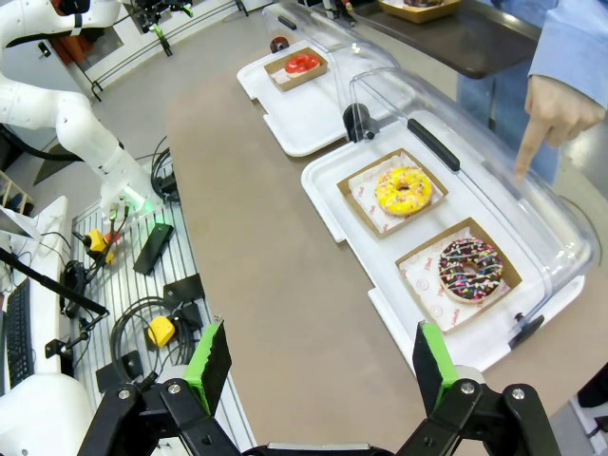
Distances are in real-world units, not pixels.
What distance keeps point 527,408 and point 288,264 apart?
50.3 centimetres

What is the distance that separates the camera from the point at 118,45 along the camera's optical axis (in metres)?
3.339

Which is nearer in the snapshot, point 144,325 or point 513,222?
point 513,222

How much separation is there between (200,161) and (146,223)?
11.86 inches

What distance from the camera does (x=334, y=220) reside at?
21.94 inches

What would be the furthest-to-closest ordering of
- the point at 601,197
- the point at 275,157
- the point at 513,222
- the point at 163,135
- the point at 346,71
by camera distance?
1. the point at 163,135
2. the point at 601,197
3. the point at 275,157
4. the point at 346,71
5. the point at 513,222

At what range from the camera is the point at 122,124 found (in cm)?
279.5

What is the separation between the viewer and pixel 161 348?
0.703 m

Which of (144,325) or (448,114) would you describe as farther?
(144,325)

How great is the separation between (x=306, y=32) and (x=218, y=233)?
43.3cm

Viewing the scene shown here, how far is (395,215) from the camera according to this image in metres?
0.550

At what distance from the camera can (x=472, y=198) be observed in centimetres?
52.9

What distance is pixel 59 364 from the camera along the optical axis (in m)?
0.691

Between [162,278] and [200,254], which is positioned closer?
[200,254]

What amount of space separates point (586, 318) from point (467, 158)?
0.323 meters

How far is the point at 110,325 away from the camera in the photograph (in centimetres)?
78.2

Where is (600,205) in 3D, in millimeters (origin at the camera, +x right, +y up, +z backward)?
(1452, 150, -1233)

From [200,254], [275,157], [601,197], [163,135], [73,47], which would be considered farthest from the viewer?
[73,47]

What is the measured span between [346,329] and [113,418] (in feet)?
1.426

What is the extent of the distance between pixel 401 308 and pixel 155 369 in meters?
0.521

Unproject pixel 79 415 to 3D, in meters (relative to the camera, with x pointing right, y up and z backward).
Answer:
(-0.265, -0.211, -0.303)

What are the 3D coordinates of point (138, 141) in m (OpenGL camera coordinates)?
(-1.366, 0.780, -2.525)

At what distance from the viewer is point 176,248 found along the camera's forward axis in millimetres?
858
